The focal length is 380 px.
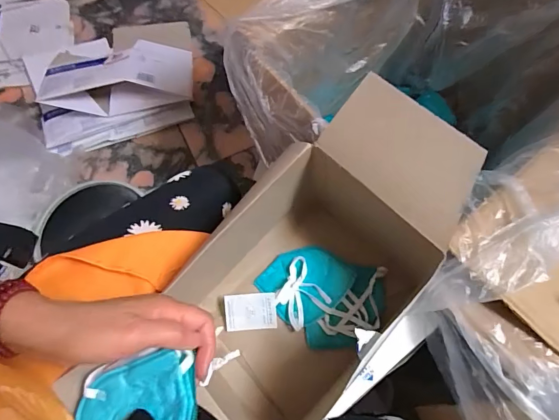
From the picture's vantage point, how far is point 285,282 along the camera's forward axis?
53.7cm

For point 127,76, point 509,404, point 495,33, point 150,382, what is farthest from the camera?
point 127,76

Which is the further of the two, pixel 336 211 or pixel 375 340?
pixel 336 211

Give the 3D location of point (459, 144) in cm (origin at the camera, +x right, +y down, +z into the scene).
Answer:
(17.5, -6.4, 36.6)

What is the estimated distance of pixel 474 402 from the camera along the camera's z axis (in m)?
0.440

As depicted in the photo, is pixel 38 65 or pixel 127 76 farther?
pixel 38 65

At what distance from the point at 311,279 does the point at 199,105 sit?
807mm

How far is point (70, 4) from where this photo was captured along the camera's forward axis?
4.120 ft

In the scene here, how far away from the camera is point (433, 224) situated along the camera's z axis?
1.246 ft

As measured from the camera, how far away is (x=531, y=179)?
50.8 cm

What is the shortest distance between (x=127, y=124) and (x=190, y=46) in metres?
0.331

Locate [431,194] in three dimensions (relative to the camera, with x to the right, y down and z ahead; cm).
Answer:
(15.2, -1.6, 37.7)

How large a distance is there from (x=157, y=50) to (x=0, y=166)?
622 mm

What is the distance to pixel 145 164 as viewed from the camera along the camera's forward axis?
1.124m

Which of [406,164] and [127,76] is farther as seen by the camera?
[127,76]

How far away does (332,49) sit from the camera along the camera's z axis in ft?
2.249

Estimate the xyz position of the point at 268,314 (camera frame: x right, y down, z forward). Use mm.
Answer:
(-15, 143, 525)

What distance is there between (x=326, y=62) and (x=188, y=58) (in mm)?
664

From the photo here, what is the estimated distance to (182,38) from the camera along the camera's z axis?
48.24 inches

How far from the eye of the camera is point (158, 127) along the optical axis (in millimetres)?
1132

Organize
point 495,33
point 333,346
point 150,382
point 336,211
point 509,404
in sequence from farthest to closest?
point 495,33 → point 336,211 → point 333,346 → point 509,404 → point 150,382

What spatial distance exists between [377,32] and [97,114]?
78.7 cm

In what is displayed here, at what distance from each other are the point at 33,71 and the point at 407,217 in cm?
125.2
